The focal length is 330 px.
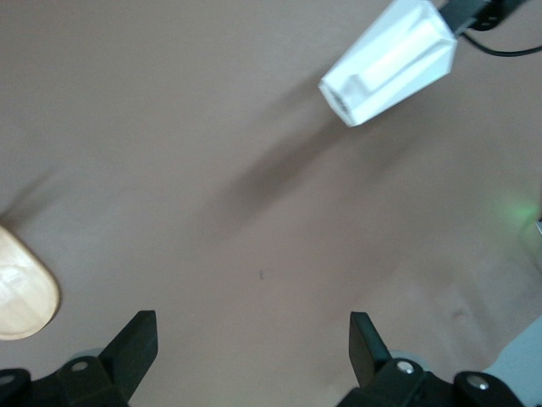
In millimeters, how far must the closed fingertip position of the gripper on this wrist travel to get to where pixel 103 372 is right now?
76

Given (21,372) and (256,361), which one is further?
(256,361)

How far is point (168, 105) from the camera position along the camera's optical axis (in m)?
0.568

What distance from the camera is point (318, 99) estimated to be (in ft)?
2.016

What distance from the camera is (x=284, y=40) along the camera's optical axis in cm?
59.3

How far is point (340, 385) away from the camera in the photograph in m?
0.684

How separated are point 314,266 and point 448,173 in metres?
0.342

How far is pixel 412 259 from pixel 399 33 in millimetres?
462

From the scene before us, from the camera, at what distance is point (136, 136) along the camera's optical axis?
0.563 meters

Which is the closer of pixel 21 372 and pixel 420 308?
pixel 21 372

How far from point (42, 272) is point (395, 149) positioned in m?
0.680

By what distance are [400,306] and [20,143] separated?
2.513 feet

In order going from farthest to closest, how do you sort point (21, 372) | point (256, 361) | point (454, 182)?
point (454, 182), point (256, 361), point (21, 372)

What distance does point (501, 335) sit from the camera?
0.750 meters

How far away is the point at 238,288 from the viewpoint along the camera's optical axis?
24.49 inches

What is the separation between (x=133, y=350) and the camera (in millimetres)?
126

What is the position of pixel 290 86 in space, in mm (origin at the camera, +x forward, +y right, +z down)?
(603, 30, -221)

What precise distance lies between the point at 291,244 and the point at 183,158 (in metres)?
0.255

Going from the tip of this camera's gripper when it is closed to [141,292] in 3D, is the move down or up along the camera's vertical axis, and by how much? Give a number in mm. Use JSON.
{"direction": "down", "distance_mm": 92}

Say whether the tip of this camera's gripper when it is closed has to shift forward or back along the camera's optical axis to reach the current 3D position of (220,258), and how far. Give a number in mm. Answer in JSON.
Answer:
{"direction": "forward", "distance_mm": 446}

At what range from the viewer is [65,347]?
0.574 meters

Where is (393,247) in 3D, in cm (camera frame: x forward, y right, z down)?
(67.4, 24.6, 8.2)

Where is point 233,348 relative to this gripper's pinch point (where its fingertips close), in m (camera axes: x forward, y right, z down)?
(0.468, -0.068, 0.210)

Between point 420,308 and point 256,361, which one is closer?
point 256,361

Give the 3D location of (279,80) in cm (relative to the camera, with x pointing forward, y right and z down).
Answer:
(59.8, 1.1, -23.0)

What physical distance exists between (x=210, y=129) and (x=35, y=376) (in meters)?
0.529

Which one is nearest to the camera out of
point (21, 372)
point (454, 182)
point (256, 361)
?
point (21, 372)
